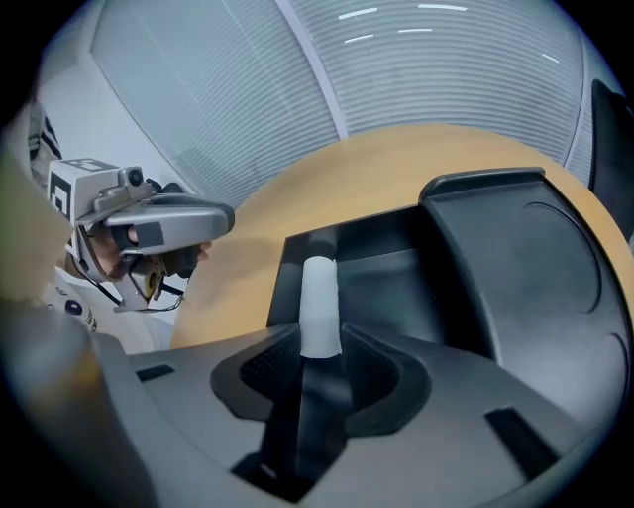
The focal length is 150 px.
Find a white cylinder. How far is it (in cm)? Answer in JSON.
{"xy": [320, 297], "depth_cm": 11.3}
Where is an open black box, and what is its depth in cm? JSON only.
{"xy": [417, 289], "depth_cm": 11.2}
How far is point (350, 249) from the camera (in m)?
0.143
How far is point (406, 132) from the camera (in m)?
0.327
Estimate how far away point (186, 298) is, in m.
0.262
